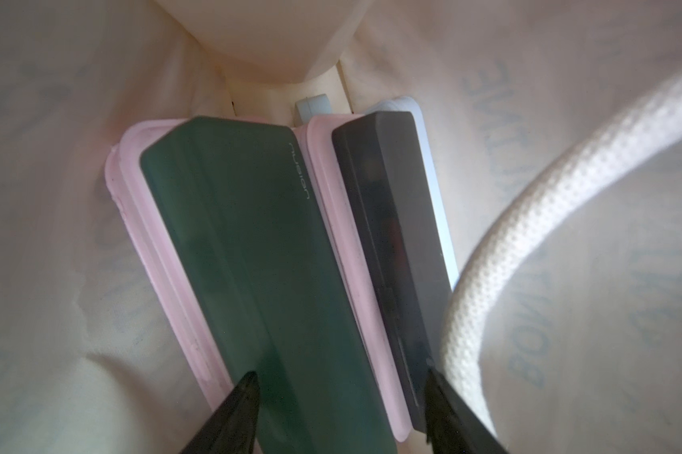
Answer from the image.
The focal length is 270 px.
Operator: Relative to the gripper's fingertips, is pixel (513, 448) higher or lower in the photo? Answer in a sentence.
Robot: In the photo, pixel (513, 448) appears lower than the gripper's fingertips.
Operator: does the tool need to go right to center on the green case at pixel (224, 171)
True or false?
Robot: false
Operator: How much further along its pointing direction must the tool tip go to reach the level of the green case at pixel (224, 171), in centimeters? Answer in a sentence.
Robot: Looking down the gripper's axis, the fingertips are behind the green case at pixel (224, 171) by 3.4 centimeters.
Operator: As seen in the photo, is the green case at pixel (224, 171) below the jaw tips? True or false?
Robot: False.
